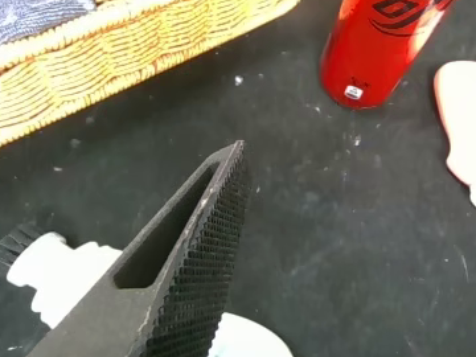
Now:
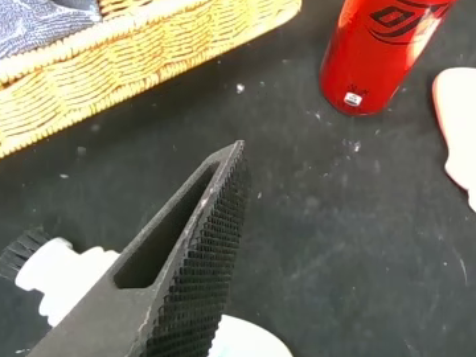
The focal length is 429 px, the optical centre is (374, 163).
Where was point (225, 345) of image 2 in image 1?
[223, 343]
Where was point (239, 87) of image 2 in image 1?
[238, 79]
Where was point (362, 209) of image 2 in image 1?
[363, 204]
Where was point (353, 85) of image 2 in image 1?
[354, 78]
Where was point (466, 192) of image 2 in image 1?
[467, 187]
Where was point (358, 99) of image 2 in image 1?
[359, 93]
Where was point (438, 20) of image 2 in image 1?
[441, 12]
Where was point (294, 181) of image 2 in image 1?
[293, 176]
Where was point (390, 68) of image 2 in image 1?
[392, 60]
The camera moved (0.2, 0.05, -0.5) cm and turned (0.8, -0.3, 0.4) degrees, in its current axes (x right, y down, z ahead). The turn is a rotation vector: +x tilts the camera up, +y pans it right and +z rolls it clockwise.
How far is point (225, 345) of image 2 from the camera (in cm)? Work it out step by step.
Same point in image 1: (223, 343)
Lens distortion: small
Without the rotation = (223, 343) rotated by (-0.8, 0.3, -0.4) degrees = (226, 351)
Parallax in y = 351 - 345 = 6 px, too small to triangulate
Depth ≈ 20.2 cm
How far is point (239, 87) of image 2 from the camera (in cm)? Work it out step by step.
Same point in image 1: (238, 79)
Lens distortion: small
Without the rotation = (238, 79) rotated by (-0.8, 0.3, -0.4) degrees = (240, 86)
Parallax in x = 240 - 239 = 1 px, too small to triangulate
Depth ≈ 29.2 cm
